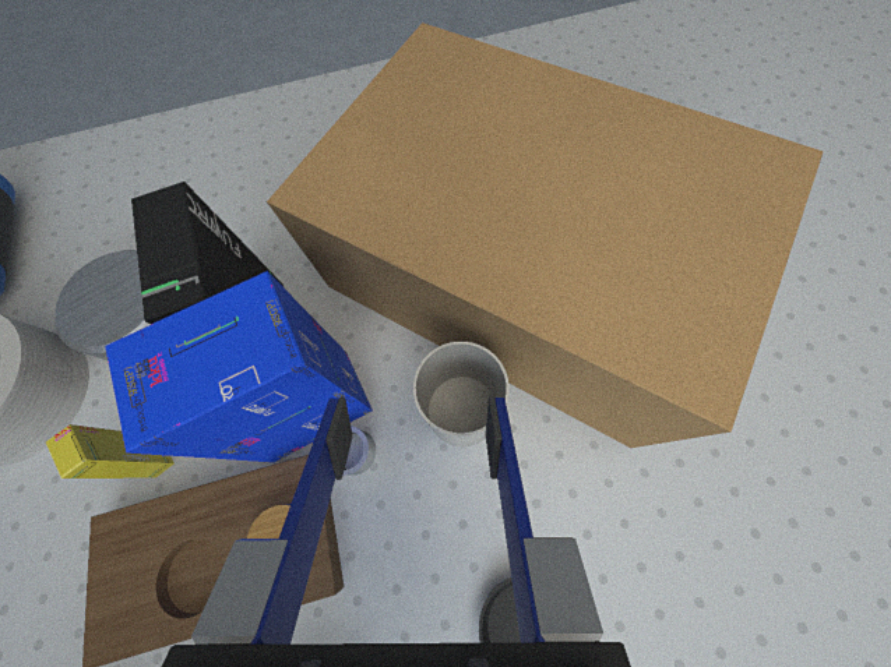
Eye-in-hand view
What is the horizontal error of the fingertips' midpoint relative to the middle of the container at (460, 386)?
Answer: 1.0 inches
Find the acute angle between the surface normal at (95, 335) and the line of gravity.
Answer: 0°
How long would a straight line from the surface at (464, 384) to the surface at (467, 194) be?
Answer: 5.1 inches
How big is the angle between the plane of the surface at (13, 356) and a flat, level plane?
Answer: 1°
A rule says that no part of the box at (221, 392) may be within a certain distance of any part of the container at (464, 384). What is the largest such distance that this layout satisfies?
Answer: 1.5 inches
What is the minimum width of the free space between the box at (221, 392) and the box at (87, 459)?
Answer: 2.5 inches
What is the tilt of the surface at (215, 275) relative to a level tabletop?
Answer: 90°
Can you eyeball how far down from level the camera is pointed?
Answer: 69°
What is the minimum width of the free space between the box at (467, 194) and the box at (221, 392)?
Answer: 1.5 inches
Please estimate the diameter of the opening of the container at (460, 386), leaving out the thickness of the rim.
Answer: 1.8 inches
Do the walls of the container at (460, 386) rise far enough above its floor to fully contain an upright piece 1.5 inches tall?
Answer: yes
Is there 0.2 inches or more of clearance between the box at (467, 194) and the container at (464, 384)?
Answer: yes
